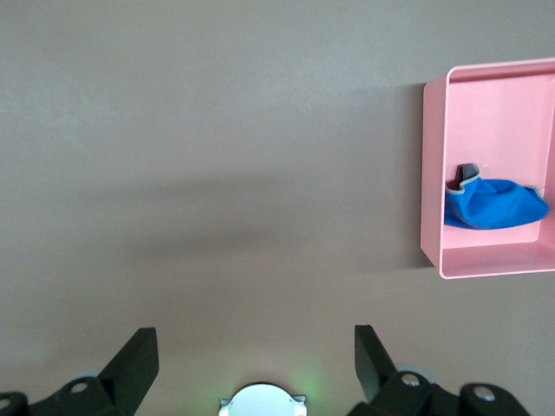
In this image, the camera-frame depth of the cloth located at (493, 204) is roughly 55.4 cm.
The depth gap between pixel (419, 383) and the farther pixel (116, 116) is 47.5 cm.
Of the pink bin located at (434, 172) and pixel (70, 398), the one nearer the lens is pixel (70, 398).
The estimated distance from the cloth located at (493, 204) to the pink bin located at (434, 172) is 12.0 cm.
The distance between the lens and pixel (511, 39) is 54.0 cm.
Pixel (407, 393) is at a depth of 9.8 cm.
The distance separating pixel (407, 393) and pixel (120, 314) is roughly 69.5 cm.
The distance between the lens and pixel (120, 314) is 67.2 cm.
